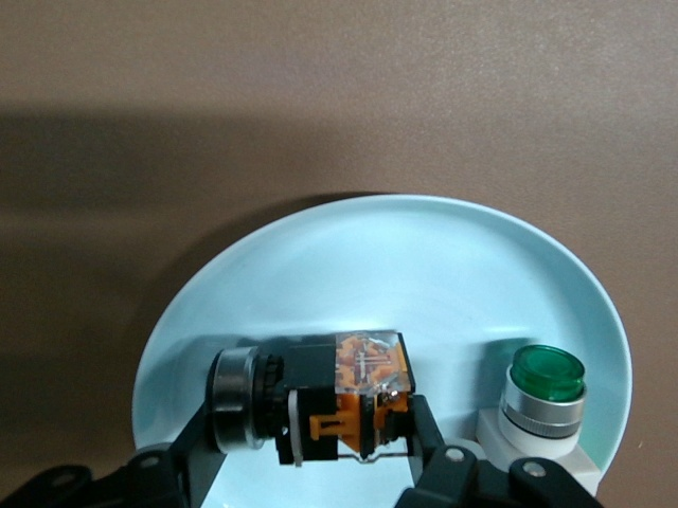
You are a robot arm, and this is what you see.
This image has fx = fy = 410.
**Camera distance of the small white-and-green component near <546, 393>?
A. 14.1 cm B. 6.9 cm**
A.

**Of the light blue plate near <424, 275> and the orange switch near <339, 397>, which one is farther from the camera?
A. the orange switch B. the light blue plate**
B.

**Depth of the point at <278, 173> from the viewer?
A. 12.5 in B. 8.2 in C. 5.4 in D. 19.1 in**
C.

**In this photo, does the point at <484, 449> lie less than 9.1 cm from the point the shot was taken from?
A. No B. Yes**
A.

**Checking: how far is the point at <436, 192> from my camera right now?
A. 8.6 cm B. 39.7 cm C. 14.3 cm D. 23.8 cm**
C.

